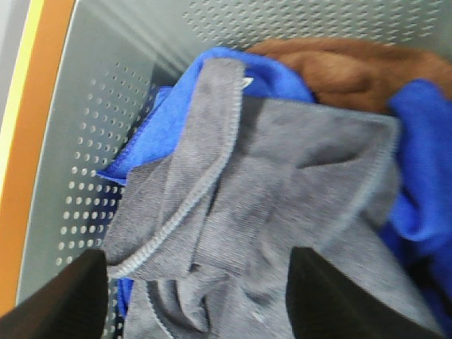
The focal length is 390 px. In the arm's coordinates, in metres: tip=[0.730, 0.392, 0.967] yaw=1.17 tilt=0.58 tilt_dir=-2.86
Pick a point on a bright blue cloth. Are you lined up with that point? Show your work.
Bright blue cloth: at (420, 158)
Where the gripper would land: (262, 245)
Gap right in the picture ≈ 0.083 m
Gap up in the picture ≈ 0.051 m
Picture right, in the arm's axes = (cos(yaw), sin(yaw)) = (cos(1.17), sin(1.17)) = (0.390, 0.921)
Picture up, in the arm's axes = (-sin(yaw), cos(yaw)) = (-0.921, 0.390)
Move = gap right × picture right + gap up × picture up = 0.083 × (0.390, 0.921) + 0.051 × (-0.921, 0.390) = (-0.015, 0.096) m
New position = tip + move = (0.730, 0.392) + (-0.015, 0.096) = (0.715, 0.488) m
Distance to move = √((-0.015)² + 0.096²) = 0.097 m
Lined up (within 0.02 m)? 0.097 ≥ 0.02, so no
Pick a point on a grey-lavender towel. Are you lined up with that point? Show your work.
Grey-lavender towel: at (261, 223)
Where the gripper would land: (262, 245)
Gap right in the picture ≈ -0.004 m
Gap up in the picture ≈ 0.011 m
Picture right, in the arm's axes = (cos(yaw), sin(yaw)) = (cos(1.17), sin(1.17)) = (0.390, 0.921)
Picture up, in the arm's axes = (-sin(yaw), cos(yaw)) = (-0.921, 0.390)
Move = gap right × picture right + gap up × picture up = -0.004 × (0.390, 0.921) + 0.011 × (-0.921, 0.390) = (-0.012, 0.001) m
New position = tip + move = (0.730, 0.392) + (-0.012, 0.001) = (0.718, 0.393) m
Distance to move = √((-0.012)² + 0.001²) = 0.012 m
Lined up (within 0.02 m)? 0.012 < 0.02, so yes
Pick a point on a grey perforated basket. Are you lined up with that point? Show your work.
Grey perforated basket: at (95, 158)
Where the gripper would land: (262, 245)
Gap right in the picture ≈ -0.124 m
Gap up in the picture ≈ 0.053 m
Picture right, in the arm's axes = (cos(yaw), sin(yaw)) = (cos(1.17), sin(1.17)) = (0.390, 0.921)
Picture up, in the arm's axes = (-sin(yaw), cos(yaw)) = (-0.921, 0.390)
Move = gap right × picture right + gap up × picture up = -0.124 × (0.390, 0.921) + 0.053 × (-0.921, 0.390) = (-0.097, -0.094) m
New position = tip + move = (0.730, 0.392) + (-0.097, -0.094) = (0.633, 0.298) m
Distance to move = √((-0.097)² + (-0.094)²) = 0.135 m
Lined up (within 0.02 m)? 0.135 ≥ 0.02, so no
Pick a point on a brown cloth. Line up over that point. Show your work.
Brown cloth: at (341, 68)
Where the gripper would land: (262, 245)
Gap right in the picture ≈ 0.039 m
Gap up in the picture ≈ 0.123 m
Picture right, in the arm's axes = (cos(yaw), sin(yaw)) = (cos(1.17), sin(1.17)) = (0.390, 0.921)
Picture up, in the arm's axes = (-sin(yaw), cos(yaw)) = (-0.921, 0.390)
Move = gap right × picture right + gap up × picture up = 0.039 × (0.390, 0.921) + 0.123 × (-0.921, 0.390) = (-0.098, 0.084) m
New position = tip + move = (0.730, 0.392) + (-0.098, 0.084) = (0.632, 0.476) m
Distance to move = √((-0.098)² + 0.084²) = 0.129 m
Lined up before the move (within 0.02 m)? 0.129 ≥ 0.02, so no
